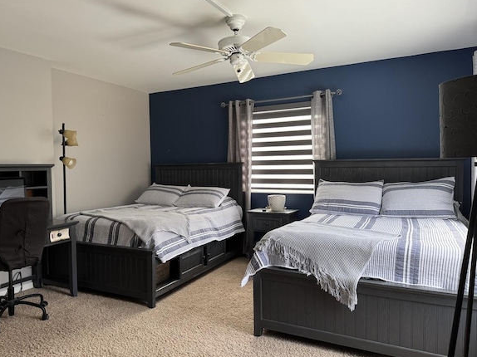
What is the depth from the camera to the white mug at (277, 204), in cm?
466.4
